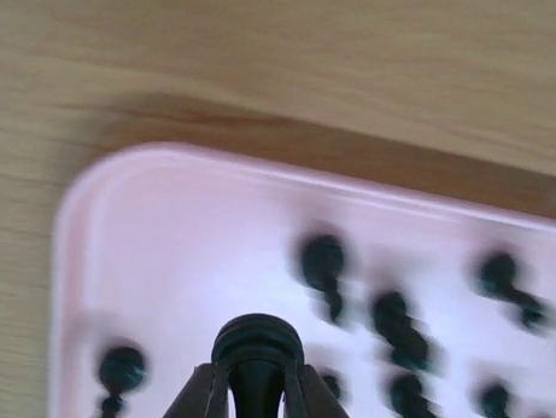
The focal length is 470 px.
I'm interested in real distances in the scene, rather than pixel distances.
how far between the point at (x=161, y=51) and the point at (x=40, y=356) Answer: About 12.5 cm.
Checking: how far is the point at (x=80, y=412) from the point at (x=382, y=210)? Answer: About 14.3 cm.
How far apart, point to point, are the point at (x=501, y=280) and the point at (x=537, y=390)? Answer: About 7.0 cm.
